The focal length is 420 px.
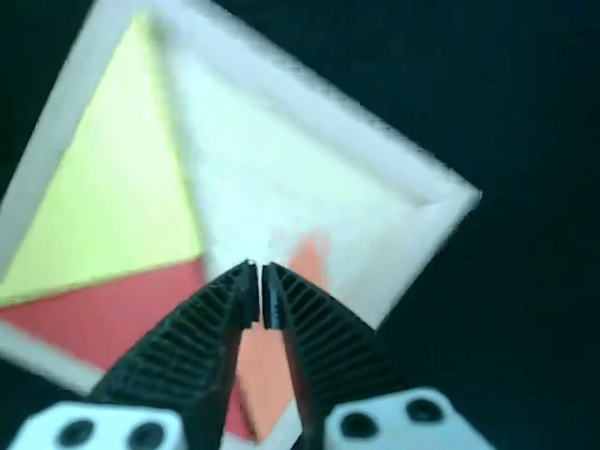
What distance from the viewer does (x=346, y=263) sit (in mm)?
140

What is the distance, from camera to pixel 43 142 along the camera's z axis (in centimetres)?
12.7

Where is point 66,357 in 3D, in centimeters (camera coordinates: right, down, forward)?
(-7.6, 4.6, 14.2)

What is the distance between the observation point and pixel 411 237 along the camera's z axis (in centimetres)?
13.7

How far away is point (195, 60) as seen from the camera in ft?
0.407

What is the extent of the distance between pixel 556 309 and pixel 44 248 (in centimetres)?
17.0

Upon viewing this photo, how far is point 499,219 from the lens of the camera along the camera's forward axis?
5.46 inches

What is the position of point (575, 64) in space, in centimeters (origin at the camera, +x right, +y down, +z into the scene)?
(8.4, -4.6, 12.8)

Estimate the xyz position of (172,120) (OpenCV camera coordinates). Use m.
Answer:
(-0.037, -0.030, 0.129)

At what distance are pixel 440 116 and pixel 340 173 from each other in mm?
35

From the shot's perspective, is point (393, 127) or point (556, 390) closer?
point (393, 127)

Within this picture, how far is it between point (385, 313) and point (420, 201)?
4.1cm

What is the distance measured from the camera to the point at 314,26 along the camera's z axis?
0.125 metres

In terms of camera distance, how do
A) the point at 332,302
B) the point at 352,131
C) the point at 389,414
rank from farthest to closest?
the point at 352,131 → the point at 332,302 → the point at 389,414

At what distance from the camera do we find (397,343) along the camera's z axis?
14.8 centimetres

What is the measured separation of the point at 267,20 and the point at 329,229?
0.065 meters

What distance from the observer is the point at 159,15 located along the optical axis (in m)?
0.121

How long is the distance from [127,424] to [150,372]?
1.5cm

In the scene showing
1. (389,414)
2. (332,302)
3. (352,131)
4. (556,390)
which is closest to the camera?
(389,414)

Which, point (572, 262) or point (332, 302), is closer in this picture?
point (332, 302)

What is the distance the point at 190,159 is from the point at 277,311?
54 mm

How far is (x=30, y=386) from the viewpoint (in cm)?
14.6
